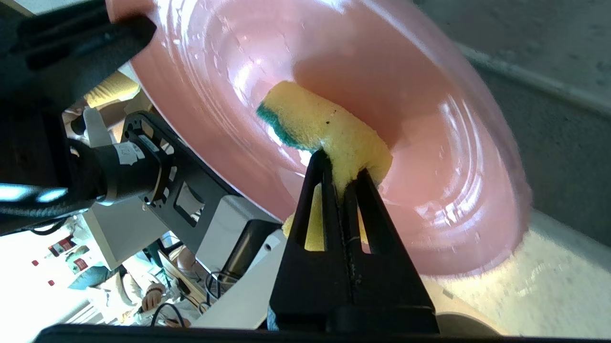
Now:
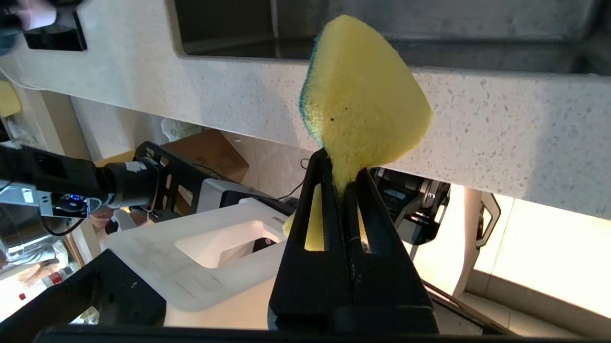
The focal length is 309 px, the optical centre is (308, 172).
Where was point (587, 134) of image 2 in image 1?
out of view
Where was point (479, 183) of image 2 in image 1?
out of view
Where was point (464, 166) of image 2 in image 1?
out of view
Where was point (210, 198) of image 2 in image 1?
[232, 219]
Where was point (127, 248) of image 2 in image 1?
out of view
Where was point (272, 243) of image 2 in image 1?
hidden
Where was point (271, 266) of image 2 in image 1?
out of view
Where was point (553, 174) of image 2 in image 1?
out of view
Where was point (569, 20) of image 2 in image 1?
out of view
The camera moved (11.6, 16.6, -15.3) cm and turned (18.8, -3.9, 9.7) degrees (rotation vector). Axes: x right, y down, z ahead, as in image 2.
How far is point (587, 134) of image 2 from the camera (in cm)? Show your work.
Match in image 1: out of view, so can't triangulate
Depth: about 21.9 cm
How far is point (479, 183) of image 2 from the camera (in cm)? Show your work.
Match in image 1: out of view, so can't triangulate
Depth: about 27.2 cm
